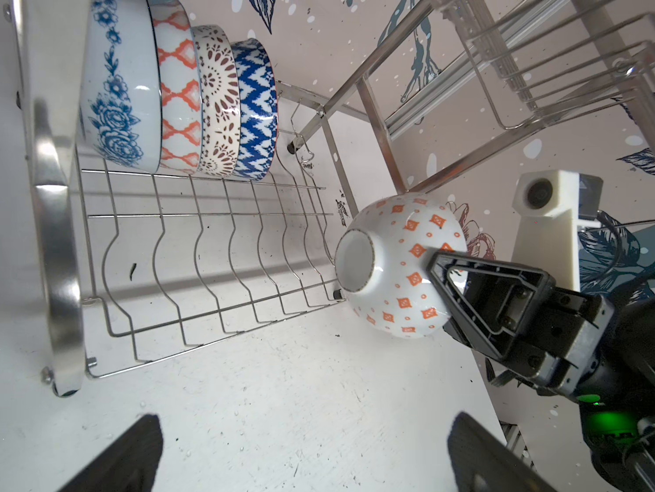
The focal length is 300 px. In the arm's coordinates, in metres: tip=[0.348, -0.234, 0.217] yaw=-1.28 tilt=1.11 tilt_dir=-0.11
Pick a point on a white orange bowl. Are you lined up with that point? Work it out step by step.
White orange bowl: pixel (394, 269)
Spot straight below the gripper: (139, 432)
Offset right in the picture: about 0.102 m
Offset up in the picture: about 0.092 m
Picture right, in the arm's axes = (cos(yaw), sin(yaw)) = (cos(-1.28), sin(-1.28)) = (0.287, -0.958)
Picture up, in the arm's axes = (-sin(yaw), cos(yaw)) = (0.958, 0.287)
Move = offset right * picture right + offset up * picture up = 0.102 * (0.287, -0.958) + 0.092 * (0.958, 0.287) = (0.117, -0.071) m
Target = tip + move = (0.348, -0.234) + (0.117, -0.071) = (0.465, -0.305) m
Length of the move = sqrt(0.117^2 + (-0.071)^2) = 0.137 m
Lined up (within 0.02 m)? 0.137 >= 0.02, so no
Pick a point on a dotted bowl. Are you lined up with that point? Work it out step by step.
Dotted bowl: pixel (219, 100)
Spot straight below the gripper: (139, 432)
Offset right in the picture: about -0.027 m (as if seen from straight overhead; perspective puts the point's pixel right of the landing spot)
Offset up in the picture: about 0.194 m
Picture right, in the arm's axes = (cos(yaw), sin(yaw)) = (cos(-1.28), sin(-1.28)) = (0.287, -0.958)
Picture up, in the arm's axes = (-sin(yaw), cos(yaw)) = (0.958, 0.287)
Move = offset right * picture right + offset up * picture up = -0.027 * (0.287, -0.958) + 0.194 * (0.958, 0.287) = (0.178, 0.082) m
Target = tip + move = (0.348, -0.234) + (0.178, 0.082) = (0.526, -0.152) m
Length of the move = sqrt(0.178^2 + 0.082^2) = 0.196 m
Lined up (within 0.02 m)? 0.196 >= 0.02, so no
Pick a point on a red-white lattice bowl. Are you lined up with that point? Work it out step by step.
Red-white lattice bowl: pixel (178, 91)
Spot straight below the gripper: (139, 432)
Offset right in the picture: about -0.053 m (as if seen from straight overhead; perspective puts the point's pixel right of the landing spot)
Offset up in the picture: about 0.176 m
Picture right, in the arm's axes = (cos(yaw), sin(yaw)) = (cos(-1.28), sin(-1.28)) = (0.287, -0.958)
Picture up, in the arm's axes = (-sin(yaw), cos(yaw)) = (0.958, 0.287)
Move = offset right * picture right + offset up * picture up = -0.053 * (0.287, -0.958) + 0.176 * (0.958, 0.287) = (0.153, 0.101) m
Target = tip + move = (0.348, -0.234) + (0.153, 0.101) = (0.501, -0.133) m
Length of the move = sqrt(0.153^2 + 0.101^2) = 0.183 m
Lined up (within 0.02 m)? 0.183 >= 0.02, so no
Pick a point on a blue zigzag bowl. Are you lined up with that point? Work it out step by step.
Blue zigzag bowl: pixel (255, 109)
Spot straight below the gripper: (139, 432)
Offset right in the picture: about 0.001 m
Offset up in the picture: about 0.204 m
Picture right, in the arm's axes = (cos(yaw), sin(yaw)) = (cos(-1.28), sin(-1.28)) = (0.287, -0.958)
Picture up, in the arm's axes = (-sin(yaw), cos(yaw)) = (0.958, 0.287)
Move = offset right * picture right + offset up * picture up = 0.001 * (0.287, -0.958) + 0.204 * (0.958, 0.287) = (0.196, 0.058) m
Target = tip + move = (0.348, -0.234) + (0.196, 0.058) = (0.544, -0.176) m
Length of the move = sqrt(0.196^2 + 0.058^2) = 0.204 m
Lined up (within 0.02 m)? 0.204 >= 0.02, so no
